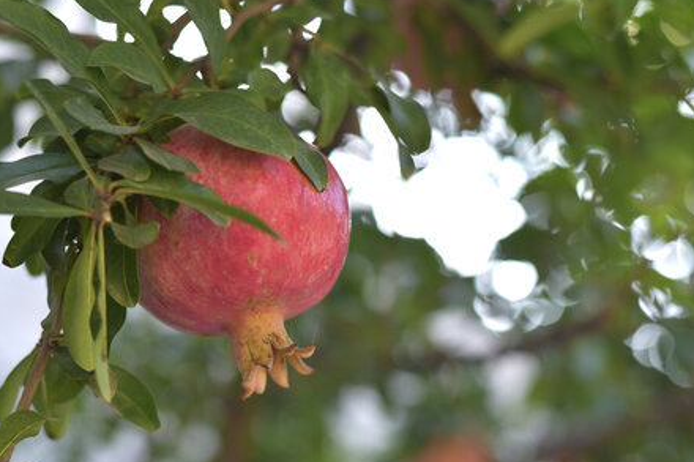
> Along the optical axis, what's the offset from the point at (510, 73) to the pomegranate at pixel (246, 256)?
-339 mm.
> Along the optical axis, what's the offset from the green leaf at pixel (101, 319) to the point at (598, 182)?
388 mm.
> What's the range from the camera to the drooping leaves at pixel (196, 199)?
468 mm.
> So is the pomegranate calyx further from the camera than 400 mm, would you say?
Yes.
